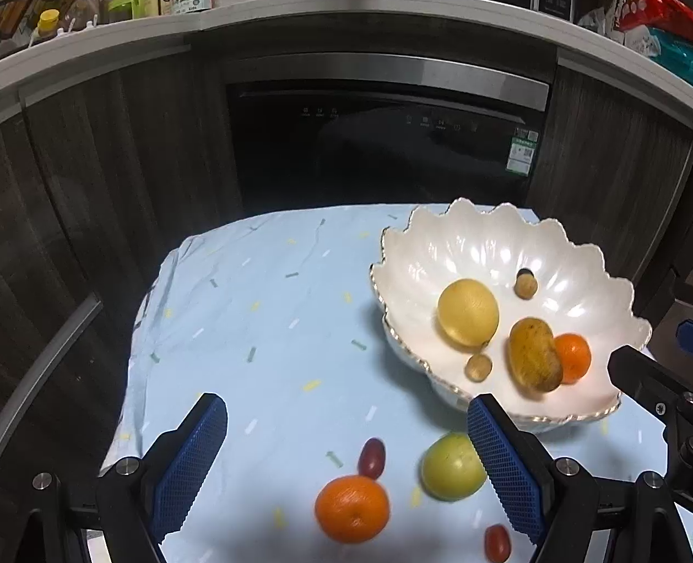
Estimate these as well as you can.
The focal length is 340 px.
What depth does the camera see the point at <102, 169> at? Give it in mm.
It's roughly 390 mm from the lens.
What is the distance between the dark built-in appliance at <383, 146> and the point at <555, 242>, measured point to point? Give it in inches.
approx 13.6 in
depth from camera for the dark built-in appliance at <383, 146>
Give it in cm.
Roughly 57.0 cm from the viewpoint.
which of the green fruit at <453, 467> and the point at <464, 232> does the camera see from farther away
The more distant is the point at <464, 232>.
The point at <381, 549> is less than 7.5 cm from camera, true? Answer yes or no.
No.
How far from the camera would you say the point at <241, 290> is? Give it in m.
The point at <241, 290> sits about 0.351 m away.
